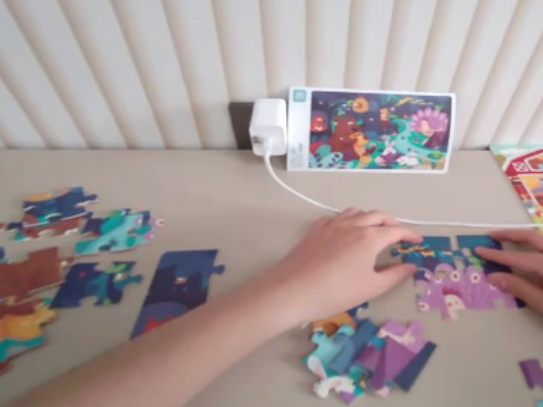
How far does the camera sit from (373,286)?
0.343 meters

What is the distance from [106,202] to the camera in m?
0.468

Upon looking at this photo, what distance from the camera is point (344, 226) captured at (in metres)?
0.352

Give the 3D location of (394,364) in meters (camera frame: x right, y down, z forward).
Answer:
(0.088, 0.146, 0.331)

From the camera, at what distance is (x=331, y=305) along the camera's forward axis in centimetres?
32.1

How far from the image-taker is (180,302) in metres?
0.388

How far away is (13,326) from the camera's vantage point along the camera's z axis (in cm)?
38.8

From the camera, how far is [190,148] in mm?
535

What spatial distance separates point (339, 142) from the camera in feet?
1.503

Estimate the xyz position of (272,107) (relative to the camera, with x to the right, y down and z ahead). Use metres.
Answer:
(0.000, -0.125, 0.433)

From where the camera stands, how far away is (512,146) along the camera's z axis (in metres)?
0.489

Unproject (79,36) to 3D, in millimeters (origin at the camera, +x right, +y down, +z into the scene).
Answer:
(-159, -191, 402)
